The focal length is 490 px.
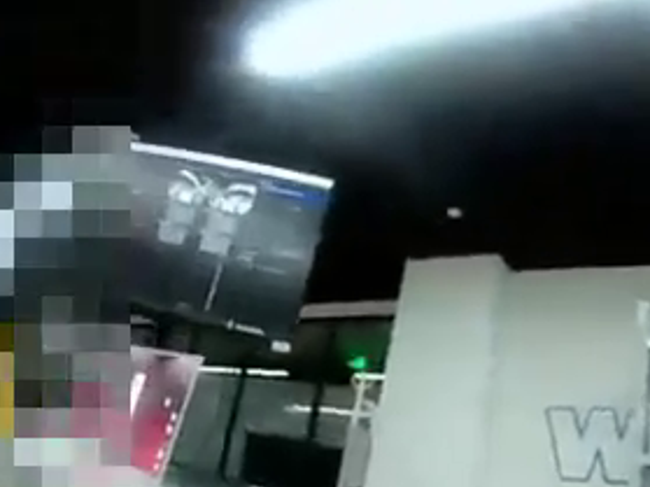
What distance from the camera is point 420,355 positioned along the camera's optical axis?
3.061 m

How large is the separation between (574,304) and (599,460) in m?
1.027

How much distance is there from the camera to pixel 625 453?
2210mm

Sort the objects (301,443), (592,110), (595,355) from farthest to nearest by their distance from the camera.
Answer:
1. (301,443)
2. (595,355)
3. (592,110)

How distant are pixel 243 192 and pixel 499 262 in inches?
99.88

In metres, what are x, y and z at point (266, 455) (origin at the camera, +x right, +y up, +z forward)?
(-0.550, -1.794, 3.953)

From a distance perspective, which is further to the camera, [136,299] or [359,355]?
[359,355]

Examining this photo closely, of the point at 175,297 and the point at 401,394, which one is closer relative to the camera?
the point at 175,297

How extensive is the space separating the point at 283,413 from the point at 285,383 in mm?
283

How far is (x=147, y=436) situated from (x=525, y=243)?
2.701 m

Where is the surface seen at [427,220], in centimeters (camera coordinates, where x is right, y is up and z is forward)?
(64.1, 15.1, 306.9)

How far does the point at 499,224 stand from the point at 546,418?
1227 mm

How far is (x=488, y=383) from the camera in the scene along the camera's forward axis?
2.808 meters

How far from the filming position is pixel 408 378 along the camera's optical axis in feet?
9.899

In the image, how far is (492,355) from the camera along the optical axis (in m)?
2.889

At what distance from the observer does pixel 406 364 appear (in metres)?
3.080

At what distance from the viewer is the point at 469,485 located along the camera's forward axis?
2.480m

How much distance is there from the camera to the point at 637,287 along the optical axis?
8.695 ft

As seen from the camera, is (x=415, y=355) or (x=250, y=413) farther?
(x=250, y=413)

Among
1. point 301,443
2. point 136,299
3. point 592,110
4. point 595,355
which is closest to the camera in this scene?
point 136,299

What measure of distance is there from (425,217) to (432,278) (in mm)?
489

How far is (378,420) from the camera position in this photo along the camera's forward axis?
9.791ft

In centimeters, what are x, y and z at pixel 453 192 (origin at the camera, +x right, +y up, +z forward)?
(73.5, 30.8, 280.0)
